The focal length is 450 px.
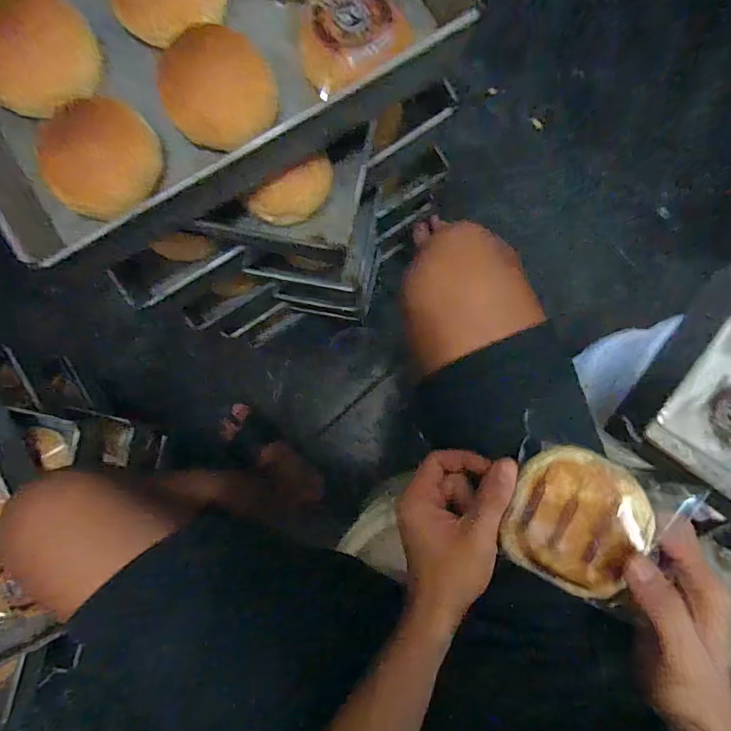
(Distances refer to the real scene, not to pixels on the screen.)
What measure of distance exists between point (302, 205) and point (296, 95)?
9.4 cm

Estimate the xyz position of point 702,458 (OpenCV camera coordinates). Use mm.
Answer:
(415, 115, 523)

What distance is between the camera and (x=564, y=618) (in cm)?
36.2

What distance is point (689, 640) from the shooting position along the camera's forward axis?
246 millimetres

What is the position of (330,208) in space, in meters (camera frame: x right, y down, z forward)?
(-0.037, -0.166, 0.487)

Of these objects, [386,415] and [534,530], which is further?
[386,415]

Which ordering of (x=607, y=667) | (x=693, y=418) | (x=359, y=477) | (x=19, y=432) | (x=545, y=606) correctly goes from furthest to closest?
(x=359, y=477)
(x=19, y=432)
(x=693, y=418)
(x=545, y=606)
(x=607, y=667)

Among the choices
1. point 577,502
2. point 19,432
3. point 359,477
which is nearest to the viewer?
point 577,502

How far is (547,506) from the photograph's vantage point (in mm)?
302

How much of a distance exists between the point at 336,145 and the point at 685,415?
1.686ft

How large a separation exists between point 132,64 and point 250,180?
155 millimetres

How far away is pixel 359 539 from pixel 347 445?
0.38 metres

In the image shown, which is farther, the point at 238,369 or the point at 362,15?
the point at 238,369

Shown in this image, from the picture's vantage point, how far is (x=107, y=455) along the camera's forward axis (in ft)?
2.36

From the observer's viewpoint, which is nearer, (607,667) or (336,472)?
(607,667)

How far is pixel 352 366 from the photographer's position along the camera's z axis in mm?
880

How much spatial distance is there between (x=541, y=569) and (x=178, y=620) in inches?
39.12

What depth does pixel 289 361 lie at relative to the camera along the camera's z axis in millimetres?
881

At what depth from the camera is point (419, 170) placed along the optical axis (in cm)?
61.6

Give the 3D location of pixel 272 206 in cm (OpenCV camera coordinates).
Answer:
(-9.2, -15.7, 45.8)

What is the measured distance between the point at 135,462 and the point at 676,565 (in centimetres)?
79.8

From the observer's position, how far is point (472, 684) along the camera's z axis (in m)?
0.37

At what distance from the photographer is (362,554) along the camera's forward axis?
496 millimetres
